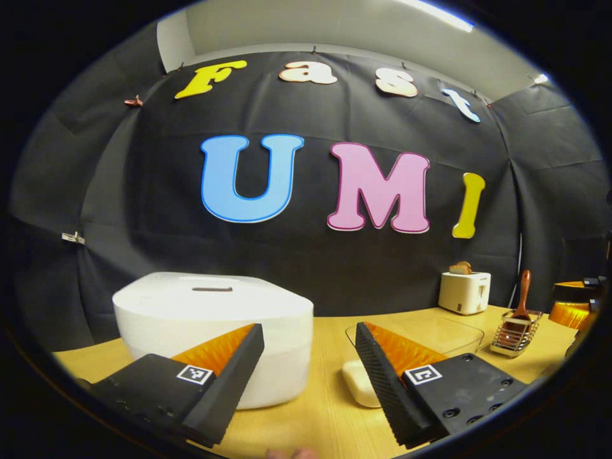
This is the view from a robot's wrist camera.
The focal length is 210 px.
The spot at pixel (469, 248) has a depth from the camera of 627 millimeters.
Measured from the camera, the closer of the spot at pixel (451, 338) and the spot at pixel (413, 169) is the spot at pixel (451, 338).
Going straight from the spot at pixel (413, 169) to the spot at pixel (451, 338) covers 602 millimeters.
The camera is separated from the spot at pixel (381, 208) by 587 millimeters.
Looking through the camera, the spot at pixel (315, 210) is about 582 millimeters away.
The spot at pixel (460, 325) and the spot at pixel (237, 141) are 980 millimeters apart.
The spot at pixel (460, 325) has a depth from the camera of 444 millimeters.
